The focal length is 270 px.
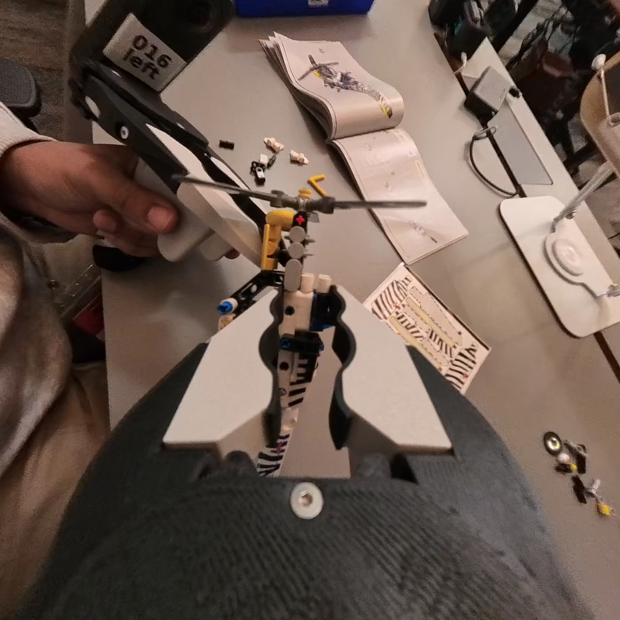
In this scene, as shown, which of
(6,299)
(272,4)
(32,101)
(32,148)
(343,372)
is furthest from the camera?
(272,4)

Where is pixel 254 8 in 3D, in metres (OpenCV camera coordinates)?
(-0.077, -0.421, 0.384)

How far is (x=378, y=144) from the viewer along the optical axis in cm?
36.3

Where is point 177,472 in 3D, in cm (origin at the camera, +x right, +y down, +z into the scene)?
(-2.8, 3.5, 5.7)

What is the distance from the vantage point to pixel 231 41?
1.196ft

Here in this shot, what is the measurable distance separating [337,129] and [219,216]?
0.270 metres

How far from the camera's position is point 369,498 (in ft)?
0.163

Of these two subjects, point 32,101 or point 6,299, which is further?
point 32,101

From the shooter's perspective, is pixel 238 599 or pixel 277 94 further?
pixel 277 94

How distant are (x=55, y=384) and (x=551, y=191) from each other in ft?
2.480

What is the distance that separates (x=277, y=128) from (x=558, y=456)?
1.626 feet

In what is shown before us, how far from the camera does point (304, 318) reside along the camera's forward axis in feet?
0.455

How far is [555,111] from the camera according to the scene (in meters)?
1.666

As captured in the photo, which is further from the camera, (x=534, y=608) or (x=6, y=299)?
(x=6, y=299)

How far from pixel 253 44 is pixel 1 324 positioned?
44.2 centimetres

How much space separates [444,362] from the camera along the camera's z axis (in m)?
0.295

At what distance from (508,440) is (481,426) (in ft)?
0.968

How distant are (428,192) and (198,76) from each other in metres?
0.325

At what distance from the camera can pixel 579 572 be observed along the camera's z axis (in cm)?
25.8

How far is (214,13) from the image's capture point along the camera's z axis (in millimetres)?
167

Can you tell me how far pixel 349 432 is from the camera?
7.2 cm

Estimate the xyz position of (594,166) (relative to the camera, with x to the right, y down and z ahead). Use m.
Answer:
(2.237, -1.122, 2.156)

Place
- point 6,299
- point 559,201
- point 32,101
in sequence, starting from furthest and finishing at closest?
point 559,201, point 32,101, point 6,299
